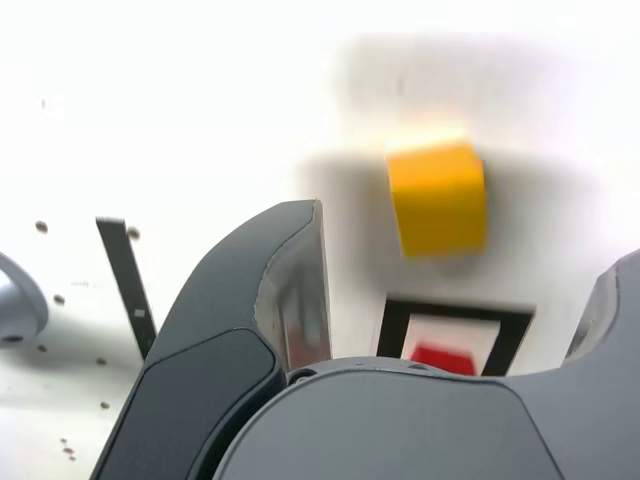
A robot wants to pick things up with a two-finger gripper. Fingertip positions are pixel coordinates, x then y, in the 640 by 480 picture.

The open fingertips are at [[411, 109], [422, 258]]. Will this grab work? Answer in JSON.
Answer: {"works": true}

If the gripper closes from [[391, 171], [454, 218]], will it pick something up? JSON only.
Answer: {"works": false, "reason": "too_narrow"}

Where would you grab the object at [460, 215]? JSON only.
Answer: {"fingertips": [[371, 200], [494, 180]]}

